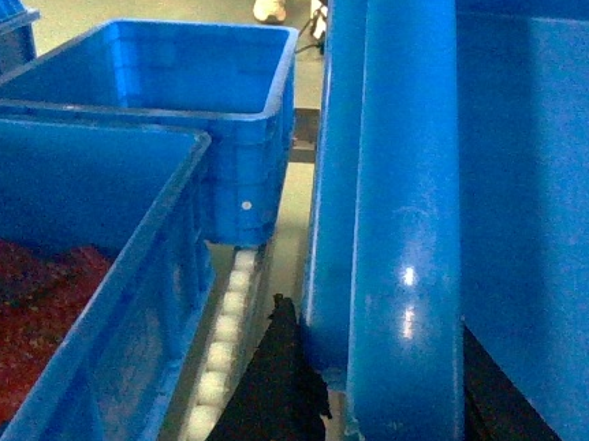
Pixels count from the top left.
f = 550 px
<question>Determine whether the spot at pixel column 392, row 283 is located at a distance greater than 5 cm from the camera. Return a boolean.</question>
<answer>True</answer>
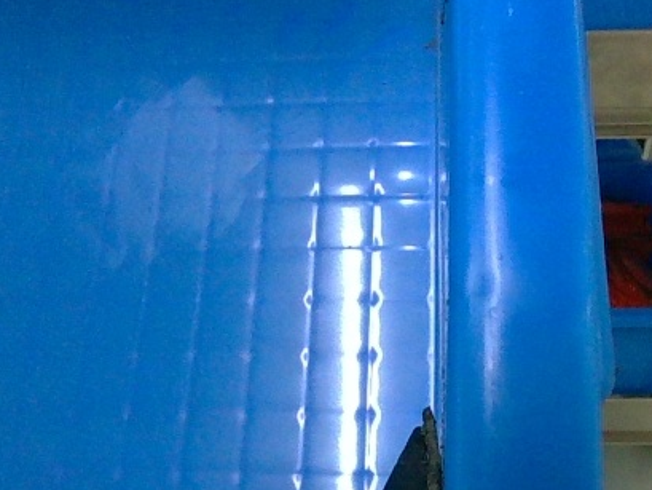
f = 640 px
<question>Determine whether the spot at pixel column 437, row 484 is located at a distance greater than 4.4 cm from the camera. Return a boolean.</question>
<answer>True</answer>
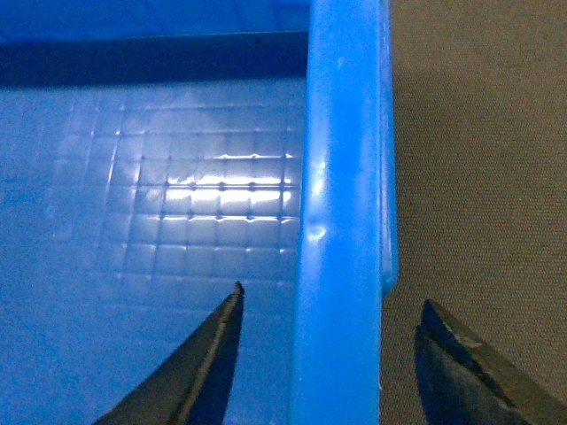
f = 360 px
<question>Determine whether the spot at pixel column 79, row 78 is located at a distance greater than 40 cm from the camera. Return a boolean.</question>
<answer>False</answer>
